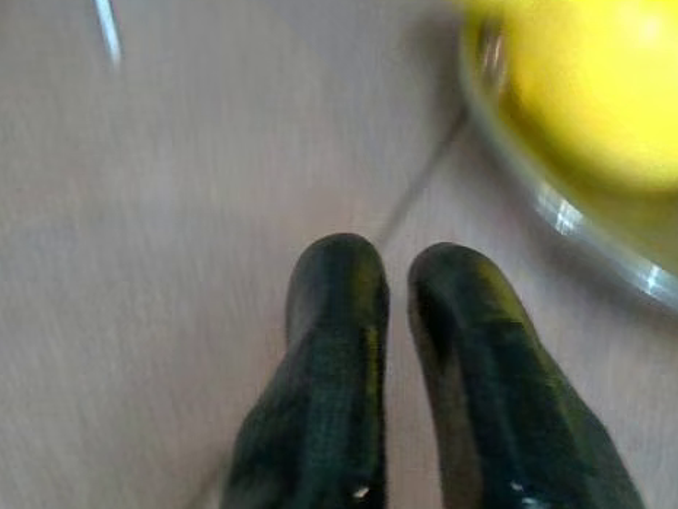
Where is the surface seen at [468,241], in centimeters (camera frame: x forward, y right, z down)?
(16.0, 3.5, -0.4)

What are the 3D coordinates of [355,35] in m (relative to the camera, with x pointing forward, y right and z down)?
(0.211, 0.006, -0.078)

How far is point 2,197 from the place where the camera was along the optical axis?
148 mm

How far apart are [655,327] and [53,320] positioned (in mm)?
146

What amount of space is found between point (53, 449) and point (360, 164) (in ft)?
0.347

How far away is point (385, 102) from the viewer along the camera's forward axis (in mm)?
190

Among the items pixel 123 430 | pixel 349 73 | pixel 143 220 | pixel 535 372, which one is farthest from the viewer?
pixel 349 73

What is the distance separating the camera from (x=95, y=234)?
0.477 feet

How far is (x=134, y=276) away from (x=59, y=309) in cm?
1.8

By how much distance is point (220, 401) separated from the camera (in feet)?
0.410

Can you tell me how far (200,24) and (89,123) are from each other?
59mm

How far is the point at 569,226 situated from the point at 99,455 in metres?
0.112

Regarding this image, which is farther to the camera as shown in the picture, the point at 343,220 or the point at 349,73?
the point at 349,73

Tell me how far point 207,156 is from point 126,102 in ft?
0.104

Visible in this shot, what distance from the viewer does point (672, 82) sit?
0.133 meters

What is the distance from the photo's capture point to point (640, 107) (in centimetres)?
14.0

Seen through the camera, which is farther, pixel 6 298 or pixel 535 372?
pixel 6 298

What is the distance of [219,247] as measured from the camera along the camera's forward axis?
0.148m

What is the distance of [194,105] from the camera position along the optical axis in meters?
0.177

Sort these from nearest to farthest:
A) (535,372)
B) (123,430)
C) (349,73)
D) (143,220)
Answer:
(535,372) < (123,430) < (143,220) < (349,73)

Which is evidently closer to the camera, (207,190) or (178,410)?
(178,410)

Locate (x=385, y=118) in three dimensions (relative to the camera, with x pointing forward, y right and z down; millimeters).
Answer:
(186, 15, -43)

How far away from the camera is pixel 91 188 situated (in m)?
0.153
